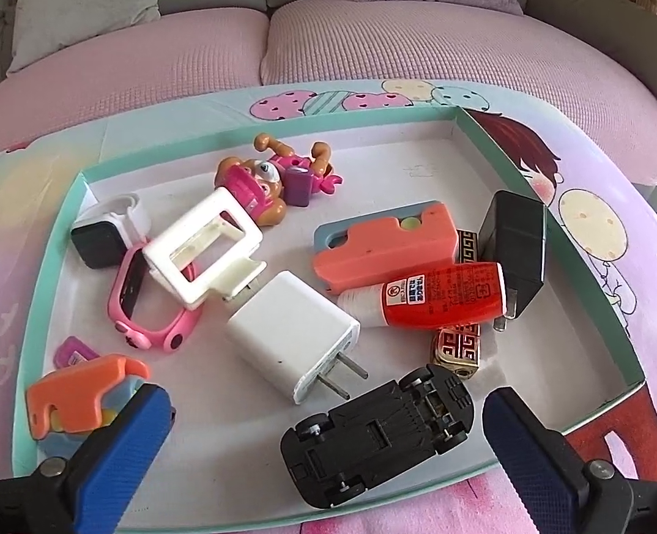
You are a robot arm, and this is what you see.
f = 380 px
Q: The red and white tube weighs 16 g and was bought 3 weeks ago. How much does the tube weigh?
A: The tube weighs 16 g.
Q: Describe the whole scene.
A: A shallow white tray with a green rim sits on a surface printed with cartoon pictures, in front of a pink sofa. It holds a mix of small items, including an upside-down black toy car, a white charger, a pink band and a brown and pink toy figure. Two gripper fingers with blue pads reach in from the bottom corners.
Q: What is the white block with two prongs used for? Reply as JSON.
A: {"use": "charging electronic devices from a wall outlet"}
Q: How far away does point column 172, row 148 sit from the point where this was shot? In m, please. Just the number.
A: 0.235
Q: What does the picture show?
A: A shallow tray with a green rim holds small toys, plug adapters, a red and white tube and other odds and ends, with blue-padded gripper fingers in front.
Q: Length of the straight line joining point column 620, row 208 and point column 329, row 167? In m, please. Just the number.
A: 0.229
